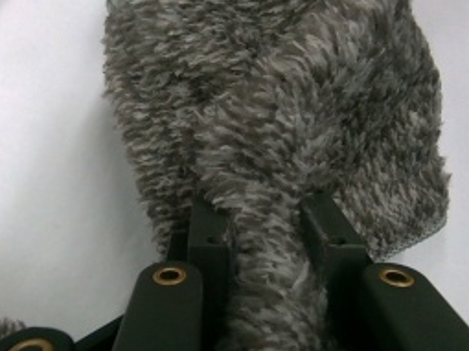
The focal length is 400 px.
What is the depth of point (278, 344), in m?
0.071
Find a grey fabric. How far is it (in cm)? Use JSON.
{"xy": [273, 76], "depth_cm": 9.0}
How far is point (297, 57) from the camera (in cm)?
9.1
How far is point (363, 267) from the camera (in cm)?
7.7
